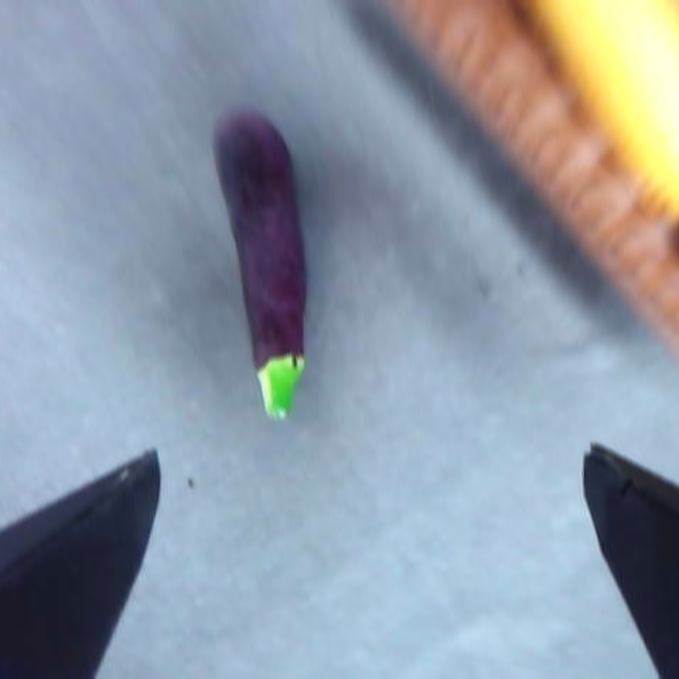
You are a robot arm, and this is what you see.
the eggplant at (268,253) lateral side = Left
